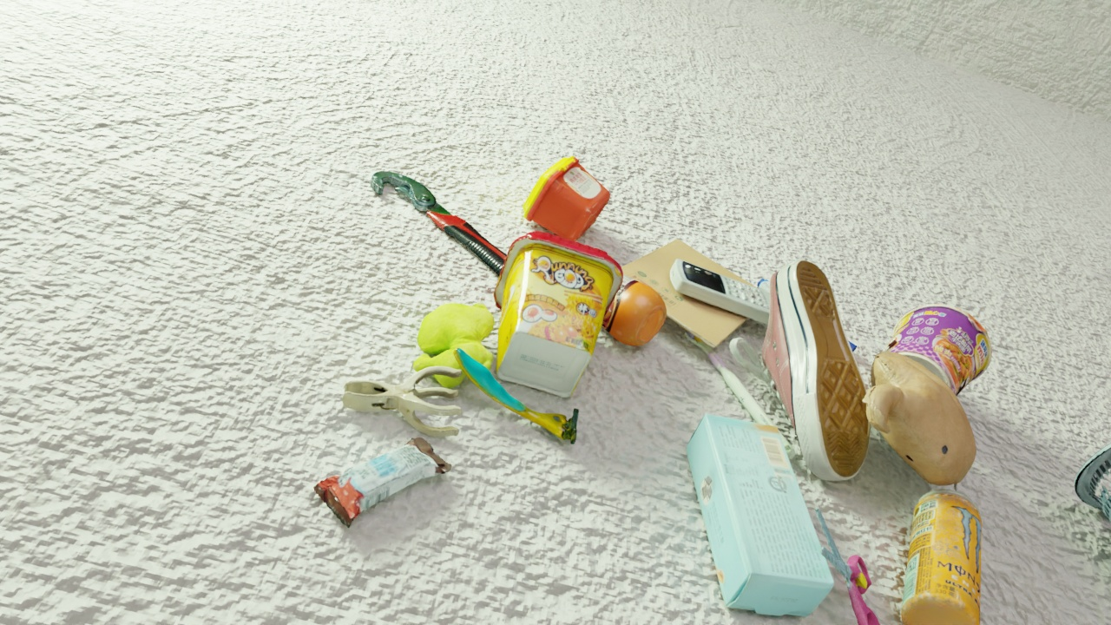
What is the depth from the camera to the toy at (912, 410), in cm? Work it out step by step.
Edges: (872, 366), (971, 466)
Actual span across the line of sight ≈ 13.7 cm
Span in the image = √((971 - 872)² + (466 - 366)²) = 141 px
Focal length ≈ 800 px
Depth = focal length × actual span / span in the image = 800 × 13.7 / 141 = 77.7 cm
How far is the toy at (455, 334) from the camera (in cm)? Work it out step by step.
Edges: (453, 303), (453, 388)
Actual span across the line of sight ≈ 8.0 cm
Span in the image = 388 - 303 = 85 px
Depth = focal length × actual span / span in the image = 800 × 8.0 / 85 = 75.3 cm
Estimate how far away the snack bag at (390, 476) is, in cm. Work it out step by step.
Edges: (328, 506), (432, 448)
Actual span across the line of sight ≈ 9.1 cm
Span in the image = √((432 - 328)² + (506 - 448)²) = 119 px
Depth = focal length × actual span / span in the image = 800 × 9.1 / 119 = 61.2 cm
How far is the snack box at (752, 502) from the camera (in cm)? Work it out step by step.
Edges: (731, 418), (782, 616)
Actual span across the line of sight ≈ 17.5 cm
Span in the image = √((782 - 731)² + (616 - 418)²) = 204 px
Depth = focal length × actual span / span in the image = 800 × 17.5 / 204 = 68.6 cm
